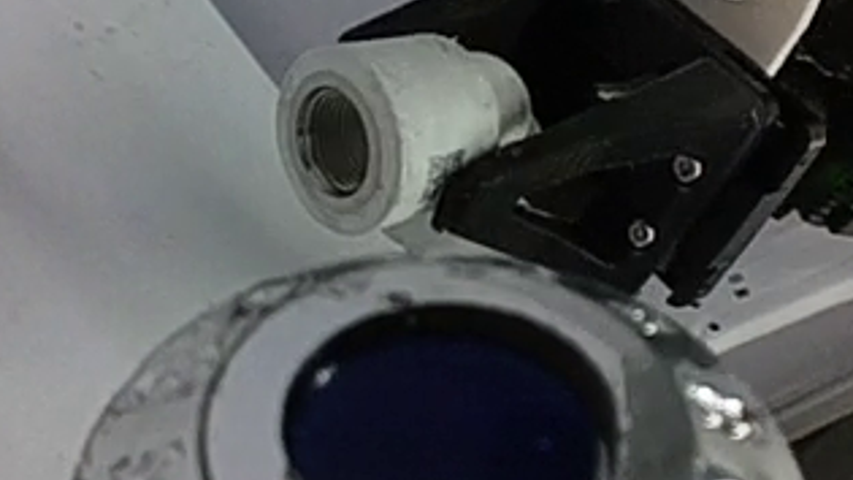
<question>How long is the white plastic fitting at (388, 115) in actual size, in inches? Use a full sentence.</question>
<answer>The overall length of the white plastic fitting at (388, 115) works out to 2.1 in.</answer>
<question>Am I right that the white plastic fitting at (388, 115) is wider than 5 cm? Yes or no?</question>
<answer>No.</answer>
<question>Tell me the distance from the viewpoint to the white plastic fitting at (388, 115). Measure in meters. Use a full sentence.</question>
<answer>From the lens, the white plastic fitting at (388, 115) is about 0.168 m away.</answer>
